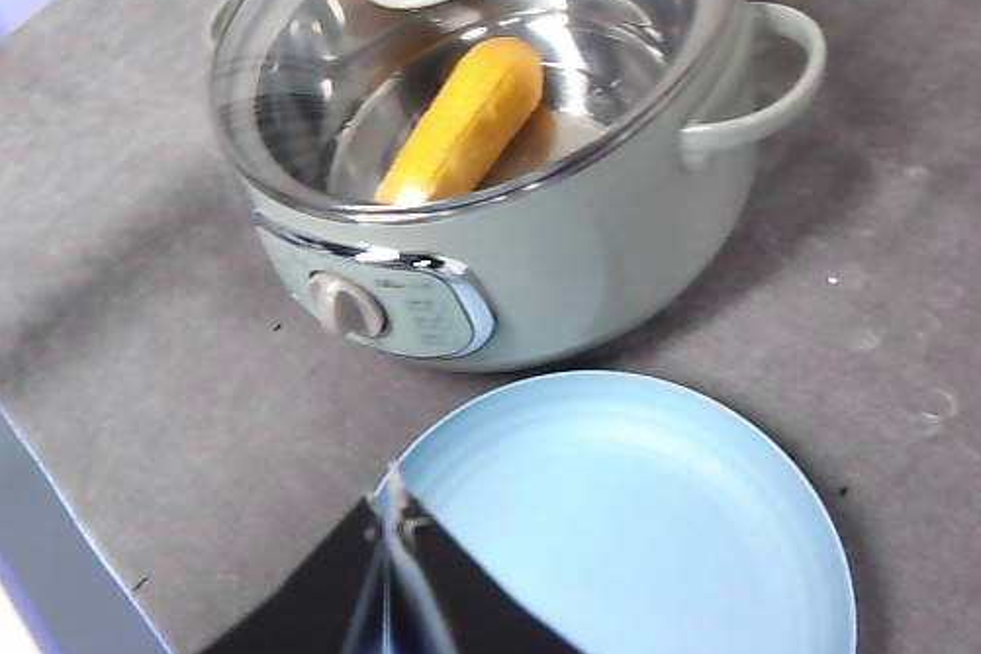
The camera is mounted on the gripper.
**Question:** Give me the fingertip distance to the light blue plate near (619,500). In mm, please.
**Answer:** 272

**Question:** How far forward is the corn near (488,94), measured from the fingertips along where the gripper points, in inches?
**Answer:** 13.1

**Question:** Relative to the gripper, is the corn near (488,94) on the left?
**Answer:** no

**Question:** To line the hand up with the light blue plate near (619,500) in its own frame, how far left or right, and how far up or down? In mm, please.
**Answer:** right 100 and down 129

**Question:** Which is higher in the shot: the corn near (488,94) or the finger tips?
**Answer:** the corn near (488,94)

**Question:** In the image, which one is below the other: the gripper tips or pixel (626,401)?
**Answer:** the gripper tips

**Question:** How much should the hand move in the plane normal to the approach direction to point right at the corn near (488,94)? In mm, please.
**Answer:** right 49 and up 31

